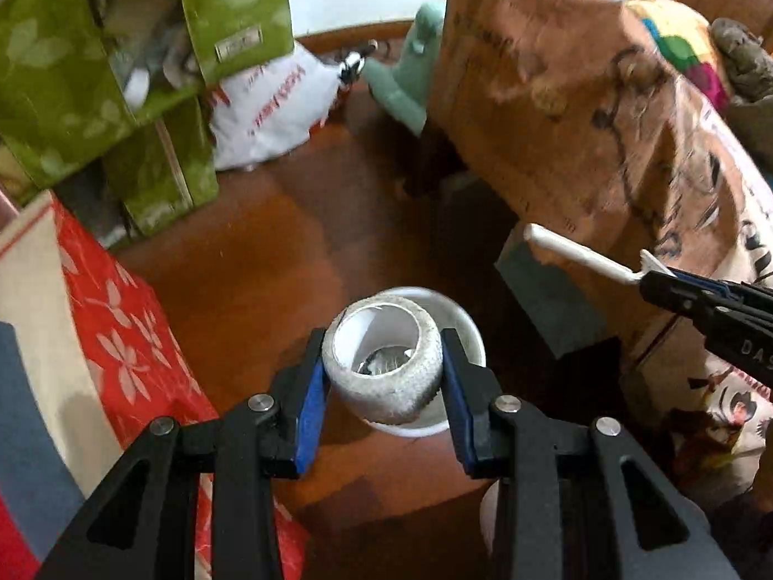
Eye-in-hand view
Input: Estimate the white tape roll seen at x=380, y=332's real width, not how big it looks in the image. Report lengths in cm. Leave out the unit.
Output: 3.7
